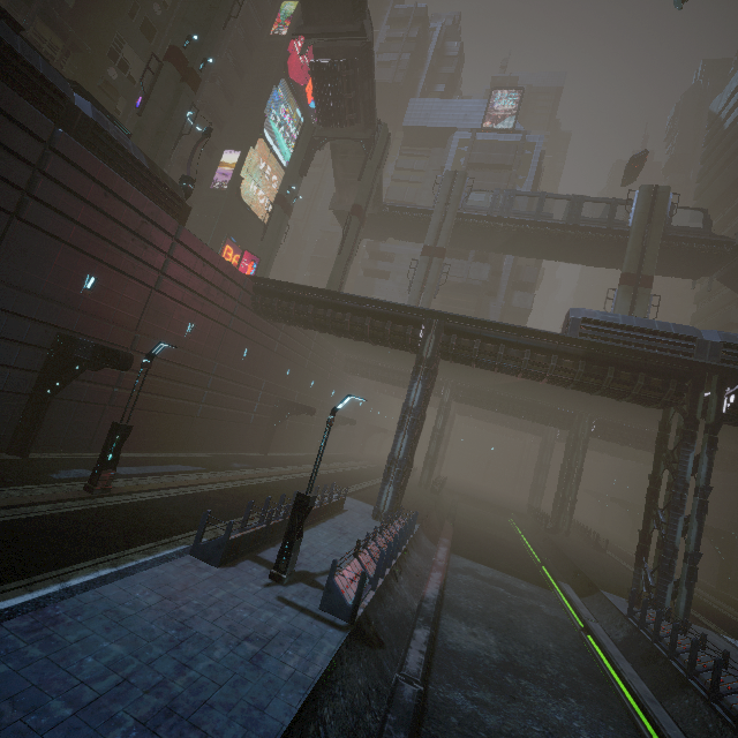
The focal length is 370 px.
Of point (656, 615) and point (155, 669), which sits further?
point (656, 615)

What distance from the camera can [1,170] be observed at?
12070 mm

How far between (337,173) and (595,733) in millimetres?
41339

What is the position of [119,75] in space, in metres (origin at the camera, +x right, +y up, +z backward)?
(-16.74, 19.68, -24.75)

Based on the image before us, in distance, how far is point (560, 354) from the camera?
19531 millimetres

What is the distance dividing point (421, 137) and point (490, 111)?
34.4 feet

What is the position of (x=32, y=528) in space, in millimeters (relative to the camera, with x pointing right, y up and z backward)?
(-8597, -4085, -9438)

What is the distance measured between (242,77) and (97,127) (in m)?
30.2

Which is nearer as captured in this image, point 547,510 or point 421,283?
point 421,283

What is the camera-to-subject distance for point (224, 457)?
992 inches

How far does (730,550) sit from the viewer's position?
103ft

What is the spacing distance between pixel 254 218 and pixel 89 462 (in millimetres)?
30568

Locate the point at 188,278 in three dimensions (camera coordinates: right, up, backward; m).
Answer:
(-9.82, 4.93, -20.08)

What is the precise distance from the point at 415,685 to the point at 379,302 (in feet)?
57.8

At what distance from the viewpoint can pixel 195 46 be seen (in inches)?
884

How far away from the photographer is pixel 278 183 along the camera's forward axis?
40.9 metres

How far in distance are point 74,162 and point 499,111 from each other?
59.3 m

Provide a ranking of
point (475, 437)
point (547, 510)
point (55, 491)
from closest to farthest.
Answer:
point (55, 491) < point (547, 510) < point (475, 437)

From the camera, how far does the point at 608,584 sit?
21797 millimetres

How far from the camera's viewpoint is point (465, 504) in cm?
4528

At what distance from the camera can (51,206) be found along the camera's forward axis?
13594 millimetres

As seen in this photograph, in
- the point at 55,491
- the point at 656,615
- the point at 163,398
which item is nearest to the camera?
the point at 55,491

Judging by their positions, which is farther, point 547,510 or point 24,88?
point 547,510
